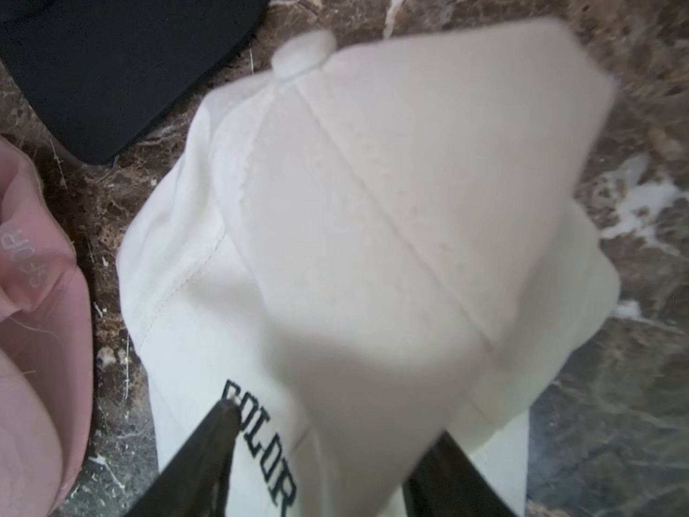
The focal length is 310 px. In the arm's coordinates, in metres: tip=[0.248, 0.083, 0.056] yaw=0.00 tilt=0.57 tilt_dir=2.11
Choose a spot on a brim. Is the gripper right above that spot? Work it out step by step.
Brim: at (140, 26)
Going straight down, the gripper lands at: (353, 358)
Error right in the image ~ -0.097 m
Error up in the image ~ 0.144 m
Image right, in the arm's axes = (cos(yaw), sin(yaw)) = (cos(0.00), sin(0.00)) = (1.000, 0.000)
Image up, in the arm's axes = (-sin(yaw), cos(yaw)) = (0.000, 1.000)
Move = error right * image right + error up * image up = -0.097 * (1.000, 0.000) + 0.144 * (0.000, 1.000) = (-0.097, 0.144) m
Target = tip + move = (0.248, 0.083) + (-0.097, 0.144) = (0.151, 0.227) m
Length of the move = sqrt((-0.097)**2 + 0.144**2) = 0.174 m
Lined up (within 0.02 m)? 0.174 >= 0.02, so no
